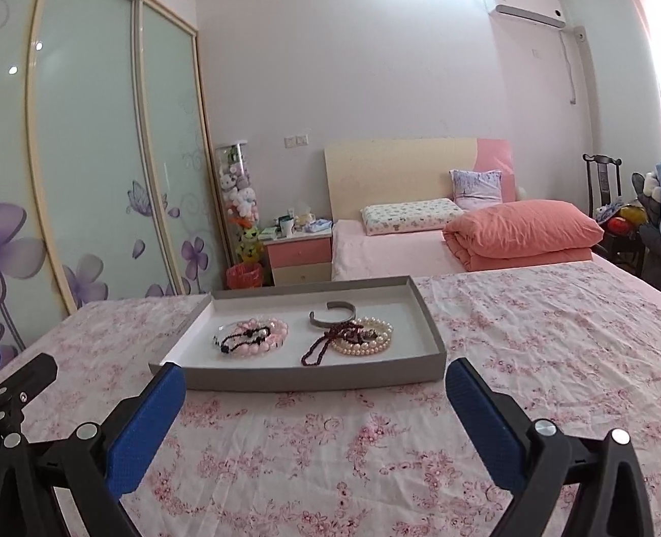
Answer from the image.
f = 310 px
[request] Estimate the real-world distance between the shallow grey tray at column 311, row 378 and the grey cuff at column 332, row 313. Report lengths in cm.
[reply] 16.7cm
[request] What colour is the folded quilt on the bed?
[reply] Coral pink
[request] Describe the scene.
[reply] A robot gripper's two blue-padded fingers reach over a floral-covered surface where a shallow box holds bracelets and beads. Behind it is a bedroom with a bed, pillows, a small bedside cabinet and sliding wardrobe doors decorated with purple flowers. An air conditioner is mounted high on the wall, and a dark chair stands to the right.
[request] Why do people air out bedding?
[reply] Airing out bedding lets moisture escape and helps keep it smelling fresh.
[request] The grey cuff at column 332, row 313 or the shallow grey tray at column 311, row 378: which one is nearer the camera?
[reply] the shallow grey tray
